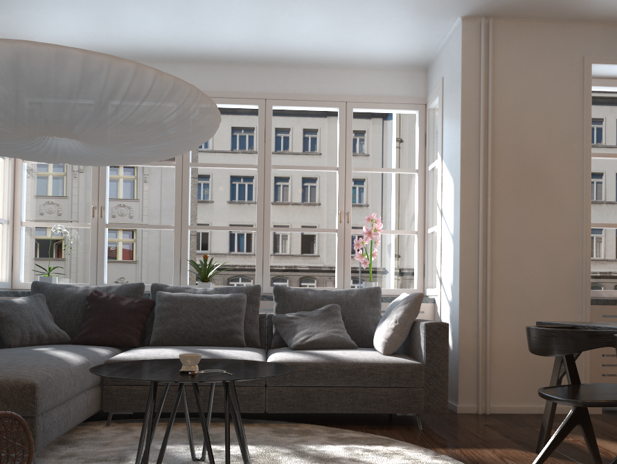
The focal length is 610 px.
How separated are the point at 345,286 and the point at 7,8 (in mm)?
3250

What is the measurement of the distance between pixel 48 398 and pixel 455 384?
2.75m

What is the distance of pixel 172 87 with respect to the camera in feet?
8.08

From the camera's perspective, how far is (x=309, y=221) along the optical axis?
59617 millimetres

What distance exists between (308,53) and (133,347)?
108 inches

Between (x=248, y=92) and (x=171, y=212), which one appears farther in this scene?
(x=171, y=212)

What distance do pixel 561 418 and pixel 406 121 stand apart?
53.8 m

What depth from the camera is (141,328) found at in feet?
13.9

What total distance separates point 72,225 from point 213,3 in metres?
2.14

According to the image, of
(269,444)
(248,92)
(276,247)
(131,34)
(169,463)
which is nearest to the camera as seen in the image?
(169,463)

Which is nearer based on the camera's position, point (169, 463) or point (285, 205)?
point (169, 463)

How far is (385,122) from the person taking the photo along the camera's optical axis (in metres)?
59.0

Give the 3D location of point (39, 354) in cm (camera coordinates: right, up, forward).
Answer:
(-150, -68, 336)

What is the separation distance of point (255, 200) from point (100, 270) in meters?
55.9

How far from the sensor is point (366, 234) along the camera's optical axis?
197 inches

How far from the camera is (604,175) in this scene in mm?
48462

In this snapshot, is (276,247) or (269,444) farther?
(276,247)

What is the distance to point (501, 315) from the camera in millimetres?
4287

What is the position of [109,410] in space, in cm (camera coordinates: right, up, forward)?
(-117, -104, 350)

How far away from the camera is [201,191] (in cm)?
6161

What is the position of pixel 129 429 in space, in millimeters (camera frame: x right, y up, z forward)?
(-1029, -1130, 3418)

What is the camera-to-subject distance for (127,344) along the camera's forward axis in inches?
162

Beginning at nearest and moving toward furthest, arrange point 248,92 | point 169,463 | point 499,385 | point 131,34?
point 169,463, point 499,385, point 131,34, point 248,92
